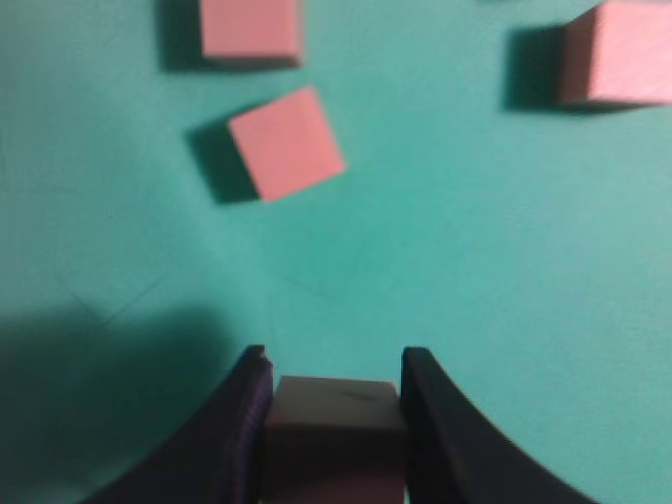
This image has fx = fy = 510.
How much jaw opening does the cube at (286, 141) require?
2.9 centimetres.
